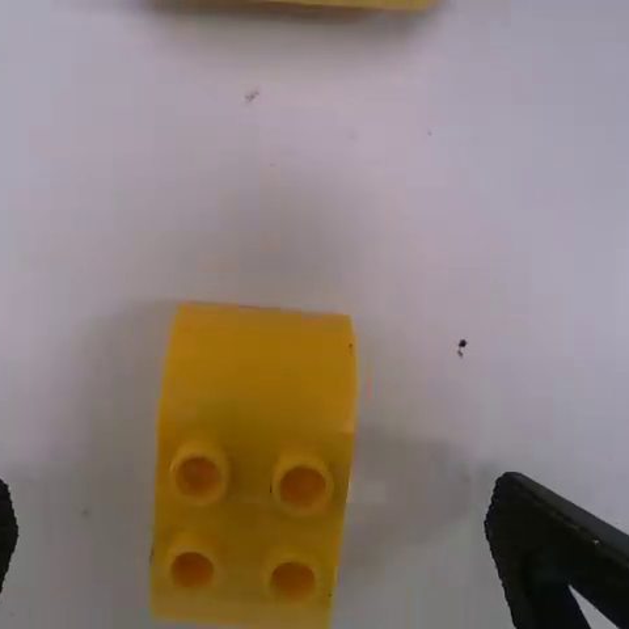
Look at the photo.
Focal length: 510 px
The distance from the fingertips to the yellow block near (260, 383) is 3 cm.
